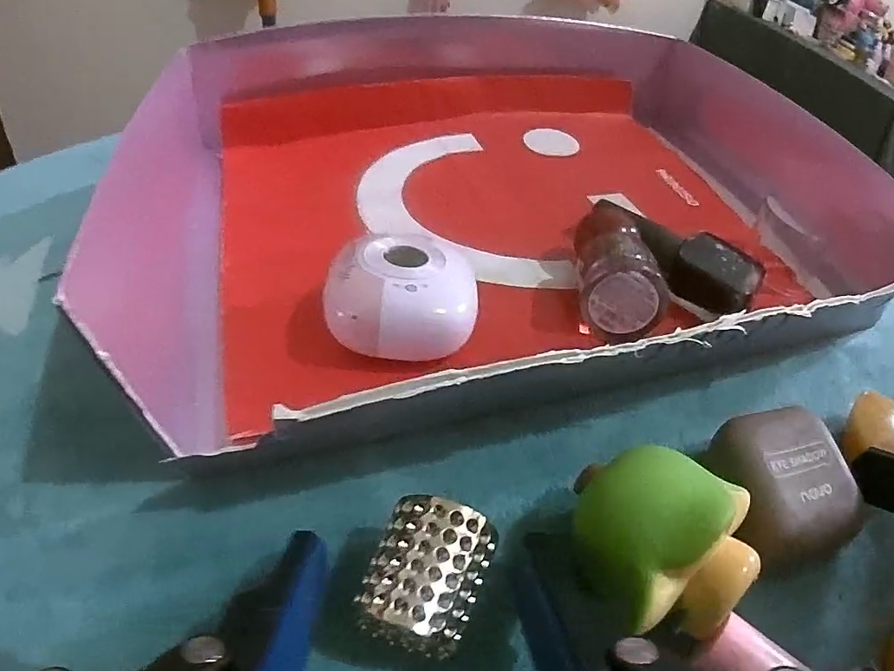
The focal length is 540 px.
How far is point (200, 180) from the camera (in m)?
0.224
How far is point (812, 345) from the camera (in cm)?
18.1
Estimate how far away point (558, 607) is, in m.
0.089
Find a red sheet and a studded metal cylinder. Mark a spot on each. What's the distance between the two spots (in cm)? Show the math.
Red sheet: pixel (297, 156), depth ≈ 25.0 cm
Studded metal cylinder: pixel (427, 571), depth ≈ 10.5 cm
Offset in the image plane ≈ 17.5 cm
Depth offset = 25.0 - 10.5 = 14.5 cm
Distance = sqrt(offset in the image plane^2 + depth offset^2) = sqrt(17.5^2 + 14.5^2) = 22.7 cm
